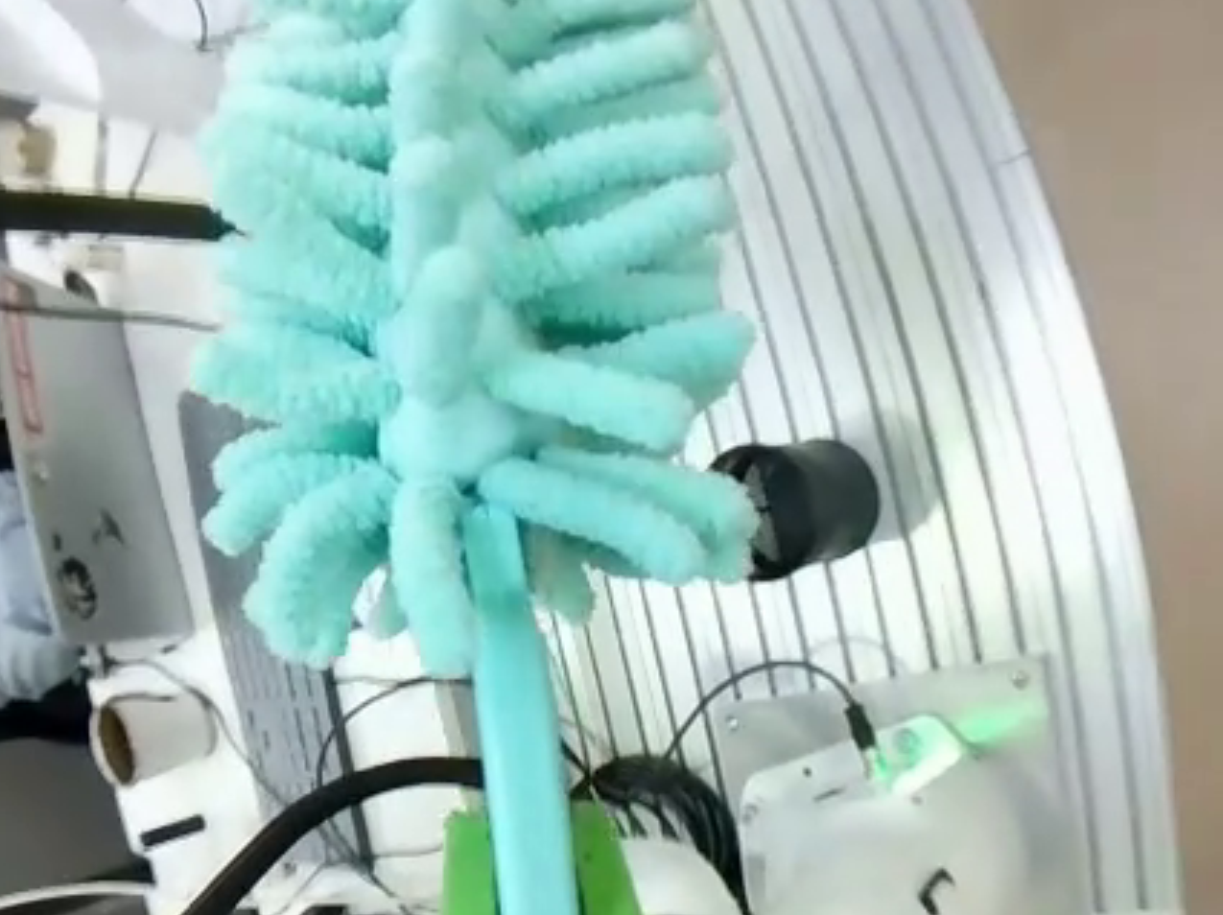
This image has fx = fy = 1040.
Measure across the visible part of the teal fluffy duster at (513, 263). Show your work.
Real size ≈ 7.5 cm
Endpoints: (220, 263), (715, 263)
Apparent size = 715 - 220 = 495 px
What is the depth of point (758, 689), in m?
0.711
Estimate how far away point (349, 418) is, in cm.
15.2
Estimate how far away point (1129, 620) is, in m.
0.537
